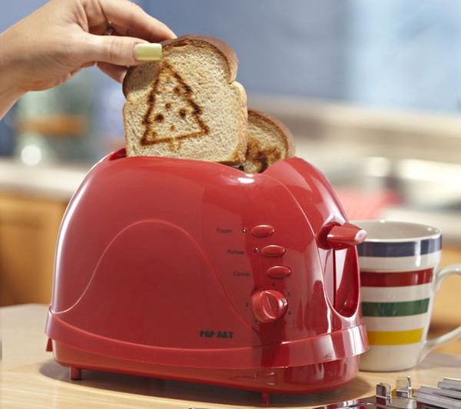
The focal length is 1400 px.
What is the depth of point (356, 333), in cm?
116.0
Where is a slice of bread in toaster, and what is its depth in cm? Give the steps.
Location: (187, 103)
Edge pixels: (127, 149), (237, 66)
Size in the image = √((237 − 127)² + (149 − 66)²) = 138 px
True size ≈ 11.9 cm
Distance = focal length × true size ÷ size in the image = 1400 × 11.9 ÷ 138 = 120.7 cm
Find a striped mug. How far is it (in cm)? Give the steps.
Location: (399, 292)
Edge pixels: (398, 369), (401, 221)
Size in the image = √((401 − 398)² + (369 − 221)²) = 148 px
True size ≈ 12.9 cm
Distance = focal length × true size ÷ size in the image = 1400 × 12.9 ÷ 148 = 122.0 cm
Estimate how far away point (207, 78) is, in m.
1.212
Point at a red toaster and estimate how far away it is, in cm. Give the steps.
Location: (209, 277)
Edge pixels: (57, 258), (359, 295)
Size in the image = √((359 − 57)² + (295 − 258)²) = 304 px
True size ≈ 24.8 cm
Distance = focal length × true size ÷ size in the image = 1400 × 24.8 ÷ 304 = 114.2 cm
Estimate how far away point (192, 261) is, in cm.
113.9
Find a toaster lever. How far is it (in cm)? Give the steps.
Location: (345, 236)
Edge pixels: (326, 240), (366, 232)
Size in the image = √((366 − 326)² + (240 − 232)²) = 41 px
True size ≈ 3.2 cm
Distance = focal length × true size ÷ size in the image = 1400 × 3.2 ÷ 41 = 109.3 cm
